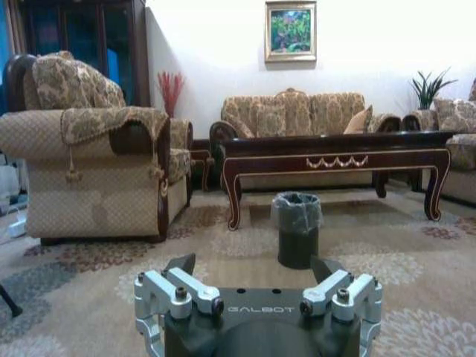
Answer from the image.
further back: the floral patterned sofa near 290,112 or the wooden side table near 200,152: the floral patterned sofa
